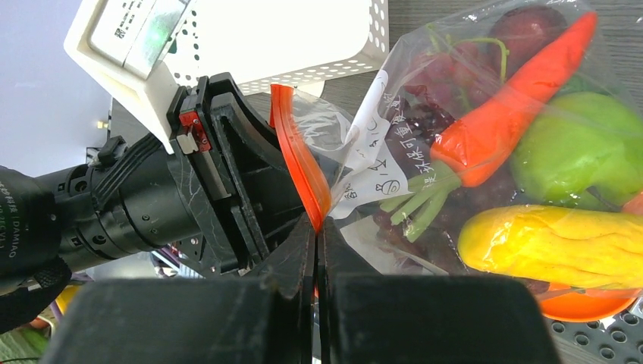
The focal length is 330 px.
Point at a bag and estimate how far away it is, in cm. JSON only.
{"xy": [474, 178], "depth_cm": 22.0}
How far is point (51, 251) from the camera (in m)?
0.152
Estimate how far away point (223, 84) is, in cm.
18.3
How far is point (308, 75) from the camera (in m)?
0.327
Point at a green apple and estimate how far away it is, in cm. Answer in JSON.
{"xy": [579, 149], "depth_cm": 19.1}
